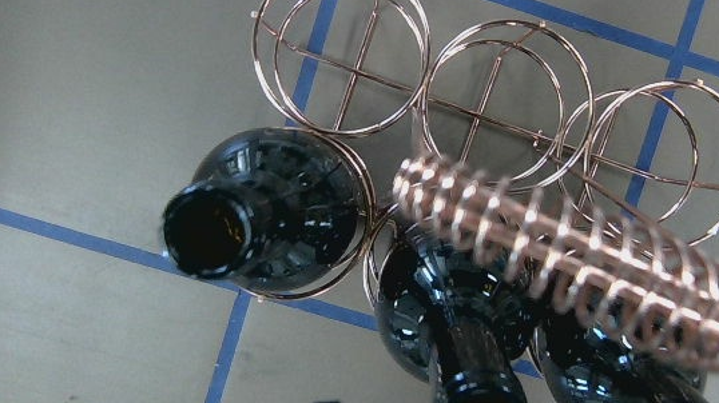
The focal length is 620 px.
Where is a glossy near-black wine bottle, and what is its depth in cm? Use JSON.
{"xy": [270, 212], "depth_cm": 18.4}
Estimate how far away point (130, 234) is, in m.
0.416
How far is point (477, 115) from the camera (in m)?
0.414
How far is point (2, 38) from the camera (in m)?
0.400
